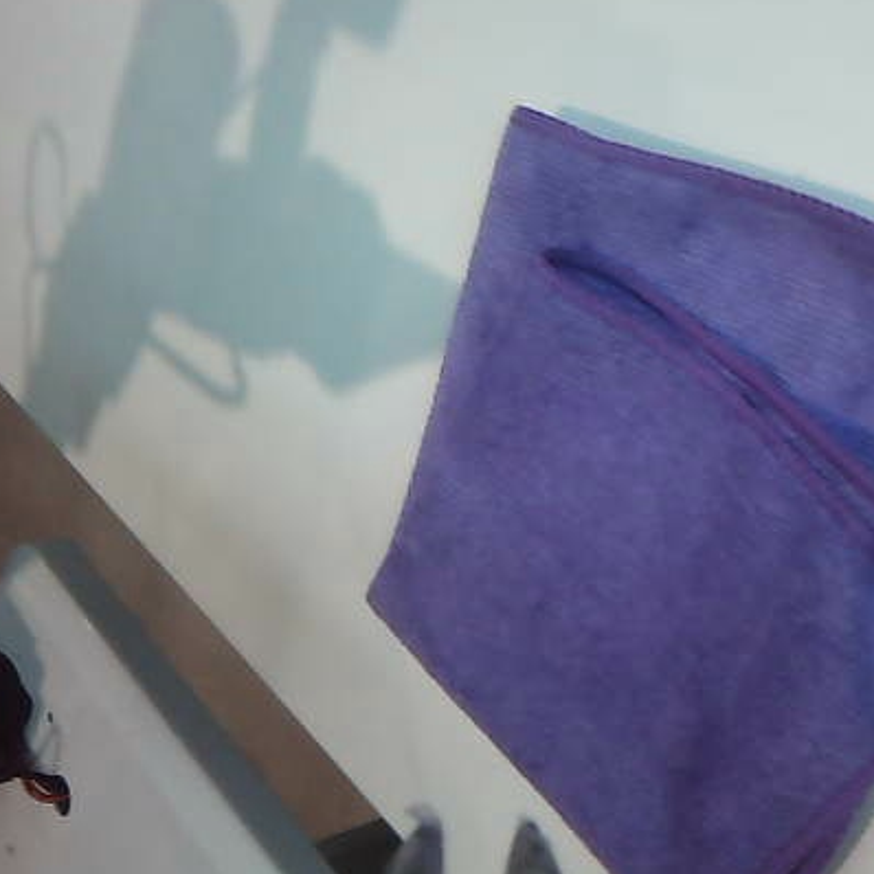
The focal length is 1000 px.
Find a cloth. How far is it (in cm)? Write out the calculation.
Pixel: (706, 578)
Opposite edges: (612, 873), (811, 197)
Size in pixels = sqrt((811 - 612)**2 + (873 - 197)**2) = 705 px
Actual size ~ 17.2 cm
Depth = focal length * actual size / size in pixels = 1000 * 17.2 / 705 = 24.4 cm
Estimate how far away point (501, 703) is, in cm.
27.5
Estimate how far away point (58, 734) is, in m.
0.484
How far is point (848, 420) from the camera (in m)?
0.219
